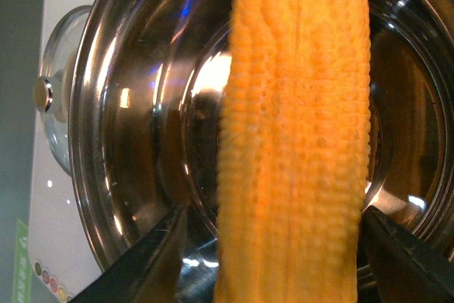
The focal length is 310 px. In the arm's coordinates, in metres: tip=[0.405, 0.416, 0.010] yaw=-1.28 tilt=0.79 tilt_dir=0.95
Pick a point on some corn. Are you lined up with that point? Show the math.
Corn: pixel (293, 151)
Spot straight below the gripper: (271, 215)
Gap right in the picture ≈ 0.013 m
Gap up in the picture ≈ 0.020 m
Picture right, in the arm's axes = (cos(yaw), sin(yaw)) = (cos(-1.28), sin(-1.28)) = (0.287, -0.958)
Picture up, in the arm's axes = (-sin(yaw), cos(yaw)) = (0.958, 0.287)
Move = gap right · picture right + gap up · picture up = 0.013 · (0.287, -0.958) + 0.020 · (0.958, 0.287) = (0.023, -0.007) m
Target = tip + move = (0.405, 0.416) + (0.023, -0.007) = (0.428, 0.409) m
Length of the move = √(0.023² + (-0.007)²) = 0.024 m
Lined up (within 0.02 m)? 0.024 ≥ 0.02, so no
